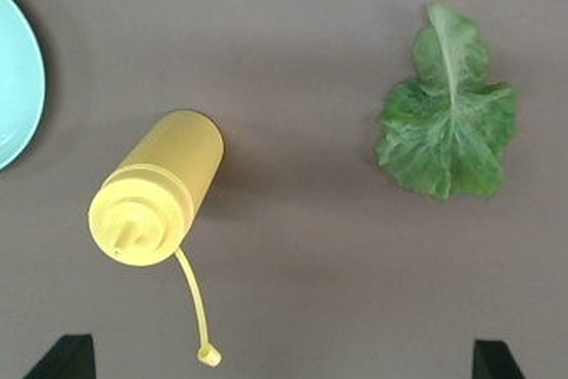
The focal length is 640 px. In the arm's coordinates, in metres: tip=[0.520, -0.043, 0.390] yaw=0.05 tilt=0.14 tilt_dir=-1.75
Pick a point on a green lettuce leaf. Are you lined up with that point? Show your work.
Green lettuce leaf: at (447, 121)
Going straight down, the gripper lands at: (329, 74)
Error right in the picture ≈ 0.098 m
Error up in the picture ≈ -0.037 m
Picture right, in the arm's axes = (cos(yaw), sin(yaw)) = (cos(0.05), sin(0.05)) = (0.999, 0.050)
Picture up, in the arm's axes = (-sin(yaw), cos(yaw)) = (-0.050, 0.999)
Move = error right × picture right + error up × picture up = 0.098 × (0.999, 0.050) + (-0.037) × (-0.050, 0.999) = (0.100, -0.032) m
New position = tip + move = (0.520, -0.043) + (0.100, -0.032) = (0.620, -0.075) m
Distance to move = √(0.100² + (-0.032)²) = 0.105 m
Lined up (within 0.02 m)? 0.105 ≥ 0.02, so no
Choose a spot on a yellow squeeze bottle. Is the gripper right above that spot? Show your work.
Yellow squeeze bottle: at (146, 207)
Going straight down, the gripper lands at: (329, 74)
Error right in the picture ≈ -0.109 m
Error up in the picture ≈ -0.052 m
Picture right, in the arm's axes = (cos(yaw), sin(yaw)) = (cos(0.05), sin(0.05)) = (0.999, 0.050)
Picture up, in the arm's axes = (-sin(yaw), cos(yaw)) = (-0.050, 0.999)
Move = error right × picture right + error up × picture up = -0.109 × (0.999, 0.050) + (-0.052) × (-0.050, 0.999) = (-0.106, -0.057) m
New position = tip + move = (0.520, -0.043) + (-0.106, -0.057) = (0.414, -0.100) m
Distance to move = √((-0.106)² + (-0.057)²) = 0.120 m
Lined up (within 0.02 m)? 0.120 ≥ 0.02, so no
